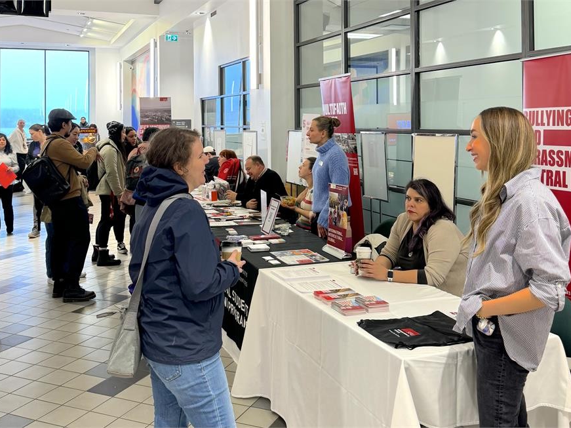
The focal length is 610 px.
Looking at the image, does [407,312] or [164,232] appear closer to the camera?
[164,232]

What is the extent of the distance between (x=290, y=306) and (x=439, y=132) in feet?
10.1

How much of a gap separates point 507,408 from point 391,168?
437 cm

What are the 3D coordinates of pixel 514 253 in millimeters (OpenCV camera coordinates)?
(697, 120, 1858)

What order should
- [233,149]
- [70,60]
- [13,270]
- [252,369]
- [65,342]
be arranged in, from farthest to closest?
[70,60] → [233,149] → [13,270] → [65,342] → [252,369]

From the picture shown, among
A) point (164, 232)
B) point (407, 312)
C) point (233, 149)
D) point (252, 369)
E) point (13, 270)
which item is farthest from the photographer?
point (233, 149)

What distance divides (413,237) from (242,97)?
23.7ft

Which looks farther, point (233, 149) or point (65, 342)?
point (233, 149)

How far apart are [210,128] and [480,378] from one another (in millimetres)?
10643

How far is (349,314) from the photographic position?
248 cm

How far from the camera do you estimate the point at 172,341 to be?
6.08 feet

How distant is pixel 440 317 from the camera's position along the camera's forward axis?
2.42 m

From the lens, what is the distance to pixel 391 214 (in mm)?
6129

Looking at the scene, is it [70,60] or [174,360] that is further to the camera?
[70,60]

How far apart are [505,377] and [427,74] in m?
4.14

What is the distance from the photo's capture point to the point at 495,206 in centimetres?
194

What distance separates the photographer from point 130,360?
1882mm

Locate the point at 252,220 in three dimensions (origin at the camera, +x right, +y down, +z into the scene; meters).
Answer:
(-0.30, 0.06, 5.34)

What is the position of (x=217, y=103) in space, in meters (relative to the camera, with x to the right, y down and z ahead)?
(-1.31, -2.11, 11.60)

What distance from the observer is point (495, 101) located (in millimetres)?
4706

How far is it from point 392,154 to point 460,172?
45.1 inches

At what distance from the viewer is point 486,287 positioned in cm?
192

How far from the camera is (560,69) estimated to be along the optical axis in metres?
3.54
